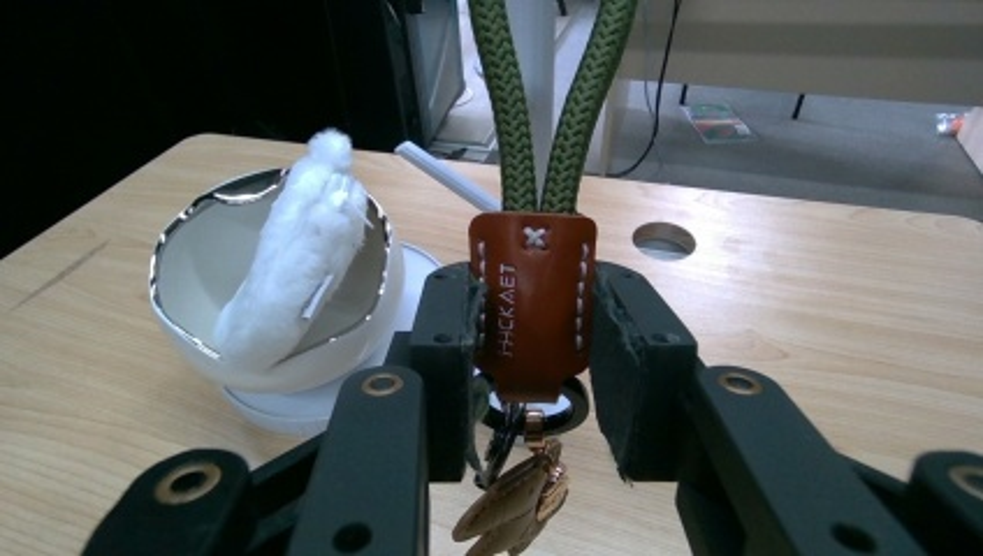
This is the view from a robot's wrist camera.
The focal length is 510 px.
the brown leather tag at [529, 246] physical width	1.8 cm.
